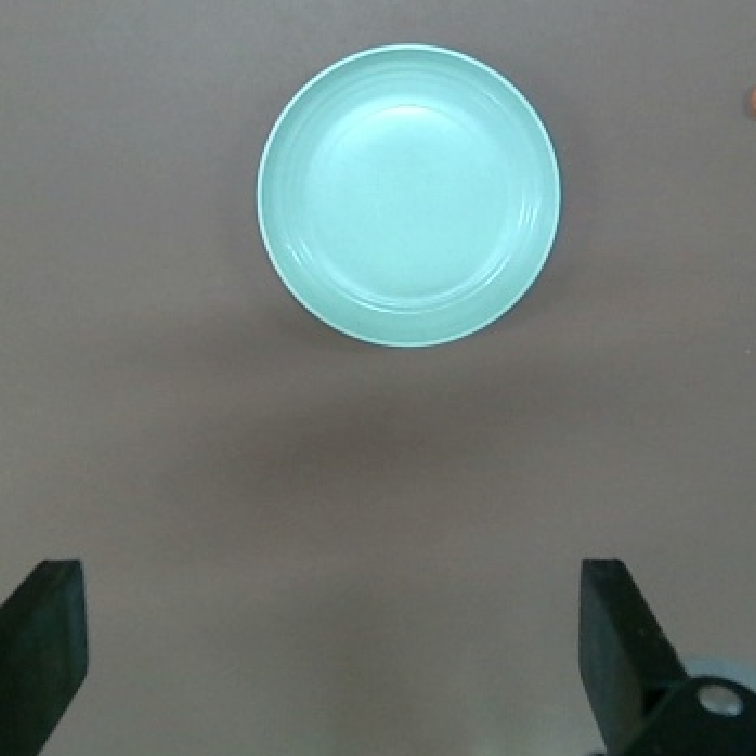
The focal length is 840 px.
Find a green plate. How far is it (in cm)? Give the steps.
Pixel: (408, 185)
Edges: (258, 196), (557, 196)
Span in the image = 557 - 258 = 299 px
Physical span ≈ 19.5 cm
Depth = focal length × physical span / span in the image = 840 × 19.5 / 299 = 54.8 cm
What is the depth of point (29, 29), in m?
0.545
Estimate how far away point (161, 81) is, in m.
0.553
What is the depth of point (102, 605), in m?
0.620
